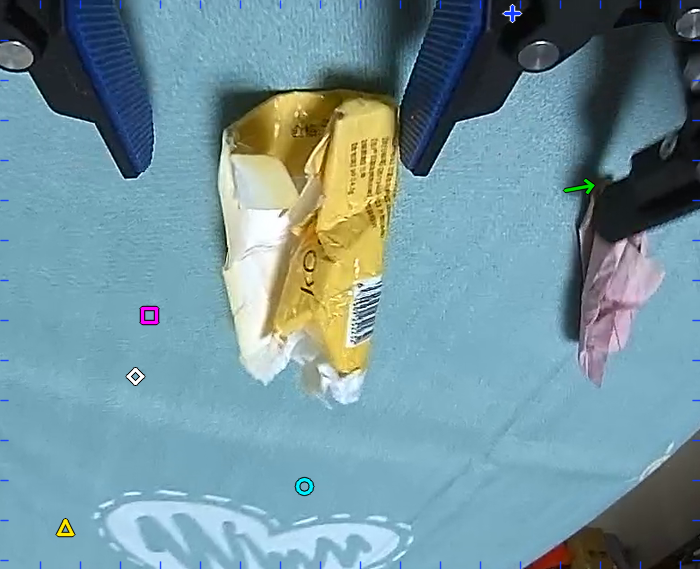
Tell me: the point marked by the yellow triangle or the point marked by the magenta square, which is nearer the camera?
That would be the point marked by the magenta square.
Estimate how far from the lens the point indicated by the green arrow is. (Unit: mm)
Roughly 152 millimetres.
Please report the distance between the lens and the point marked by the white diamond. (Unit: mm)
I'd estimate 176 millimetres.
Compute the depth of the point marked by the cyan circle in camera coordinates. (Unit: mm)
I'd estimate 228 millimetres.
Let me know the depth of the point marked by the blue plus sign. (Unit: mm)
Approximately 72 millimetres.
